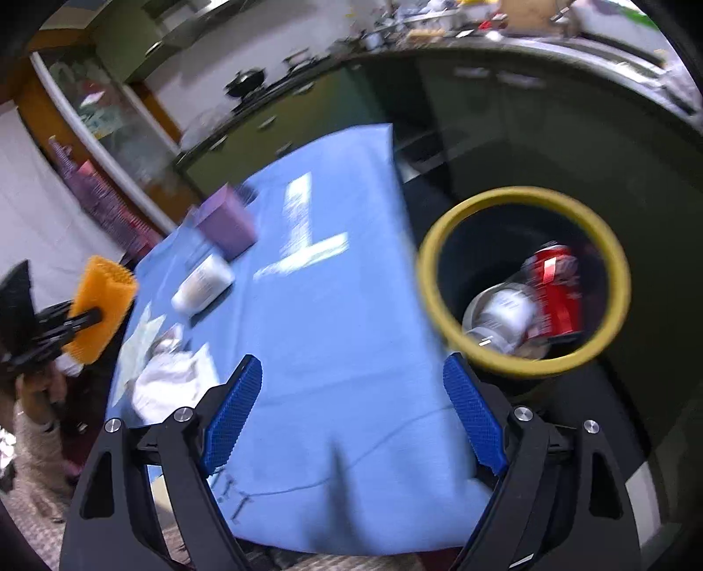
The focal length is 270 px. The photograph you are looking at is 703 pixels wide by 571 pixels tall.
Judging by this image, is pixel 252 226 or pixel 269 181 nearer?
pixel 252 226

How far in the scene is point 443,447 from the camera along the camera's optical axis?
136 millimetres

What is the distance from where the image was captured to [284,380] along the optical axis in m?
0.207

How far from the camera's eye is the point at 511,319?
27.5 cm

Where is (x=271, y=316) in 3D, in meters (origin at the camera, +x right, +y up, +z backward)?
(-0.074, -0.025, -0.256)

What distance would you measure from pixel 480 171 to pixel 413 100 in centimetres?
43.6

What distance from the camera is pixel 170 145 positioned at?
4.792ft

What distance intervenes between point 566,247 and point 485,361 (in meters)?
0.200

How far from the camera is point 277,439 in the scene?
17.7 cm

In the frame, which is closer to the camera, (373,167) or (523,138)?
(373,167)

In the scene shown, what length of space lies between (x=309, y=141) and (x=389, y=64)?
87.7 centimetres

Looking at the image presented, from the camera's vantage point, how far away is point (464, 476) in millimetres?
125

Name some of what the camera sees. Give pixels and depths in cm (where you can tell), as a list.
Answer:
- purple box (226, 222): 32.4 cm
- sleeve (103, 308)
- silver can (501, 314): 28.6 cm
- red can (556, 290): 24.4 cm

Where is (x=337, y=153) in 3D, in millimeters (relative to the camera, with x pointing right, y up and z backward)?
(-17, 216, -394)

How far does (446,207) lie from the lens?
4.013 ft

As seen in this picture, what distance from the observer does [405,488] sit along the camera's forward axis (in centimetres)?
12.4

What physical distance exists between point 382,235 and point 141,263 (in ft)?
2.212

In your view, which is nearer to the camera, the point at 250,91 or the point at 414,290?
the point at 414,290
